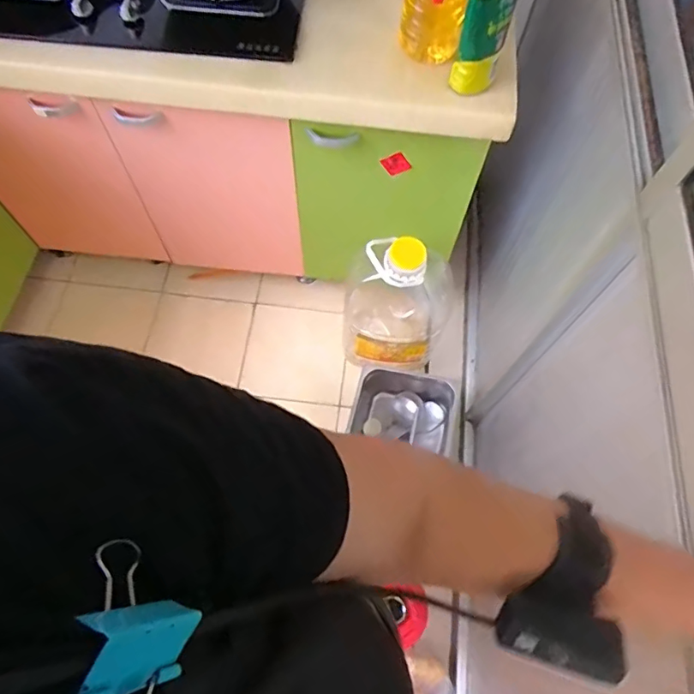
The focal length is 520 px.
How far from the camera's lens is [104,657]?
0.128 m

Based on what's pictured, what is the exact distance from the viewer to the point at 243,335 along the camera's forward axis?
67.52 inches

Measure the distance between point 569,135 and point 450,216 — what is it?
29.7 cm

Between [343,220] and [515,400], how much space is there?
23.12 inches

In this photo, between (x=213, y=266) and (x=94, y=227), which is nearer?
(x=94, y=227)

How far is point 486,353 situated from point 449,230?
1.369 ft

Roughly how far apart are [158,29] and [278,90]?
0.285 meters

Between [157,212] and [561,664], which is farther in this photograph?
[157,212]

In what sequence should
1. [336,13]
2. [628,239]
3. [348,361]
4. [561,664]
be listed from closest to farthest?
[561,664] → [628,239] → [336,13] → [348,361]

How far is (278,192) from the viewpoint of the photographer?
133.9 centimetres

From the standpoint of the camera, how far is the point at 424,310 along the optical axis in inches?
64.05

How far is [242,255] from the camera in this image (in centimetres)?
160.7

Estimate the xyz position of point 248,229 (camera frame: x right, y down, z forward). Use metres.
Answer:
(-0.284, -0.340, 1.496)

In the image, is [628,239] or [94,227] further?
[94,227]

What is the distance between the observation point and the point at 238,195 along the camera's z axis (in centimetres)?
136.7

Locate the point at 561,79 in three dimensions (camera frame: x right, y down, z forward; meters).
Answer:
(0.475, -0.593, 1.146)

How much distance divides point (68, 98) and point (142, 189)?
0.337 meters

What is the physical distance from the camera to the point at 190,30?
3.511 ft

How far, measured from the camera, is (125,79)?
97.1 centimetres

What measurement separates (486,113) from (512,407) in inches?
24.10

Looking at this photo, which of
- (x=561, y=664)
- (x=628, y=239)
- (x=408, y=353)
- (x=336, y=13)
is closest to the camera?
(x=561, y=664)

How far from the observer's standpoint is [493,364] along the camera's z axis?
1416 millimetres

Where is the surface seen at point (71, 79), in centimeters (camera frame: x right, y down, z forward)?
(-51.8, -50.3, 97.3)
